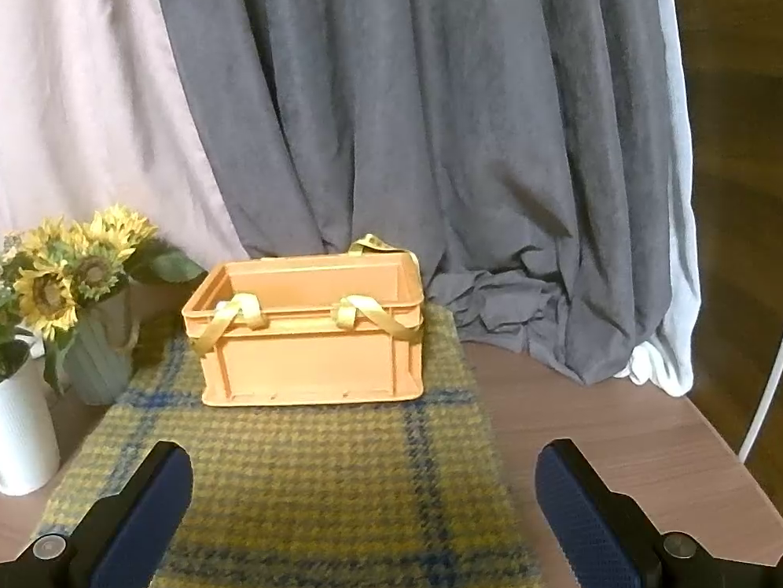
how far away is the white ribbed flowerpot at x=3, y=427 from the orange bin at x=305, y=327
(in millimetres) Digits only. -> 383
I'm curious how wide the orange bin is. (in millimetres) Digits only. -> 288
Give me the range from the camera to the orange bin. (in millimetres) Digits only. -> 575
